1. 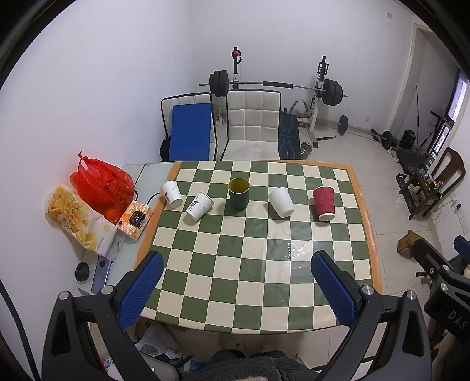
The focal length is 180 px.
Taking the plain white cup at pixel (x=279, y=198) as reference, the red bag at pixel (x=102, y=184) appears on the left side in the photo.
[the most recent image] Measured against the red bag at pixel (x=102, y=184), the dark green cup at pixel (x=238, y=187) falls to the right in the image.
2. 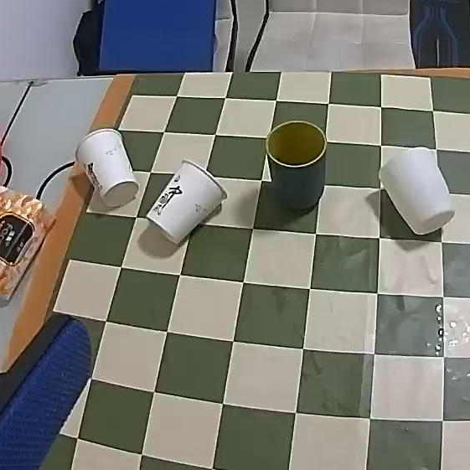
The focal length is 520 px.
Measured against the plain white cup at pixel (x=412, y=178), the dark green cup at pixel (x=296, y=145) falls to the left in the image.
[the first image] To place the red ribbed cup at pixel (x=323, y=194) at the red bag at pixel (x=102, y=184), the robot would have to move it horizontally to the left in the image.
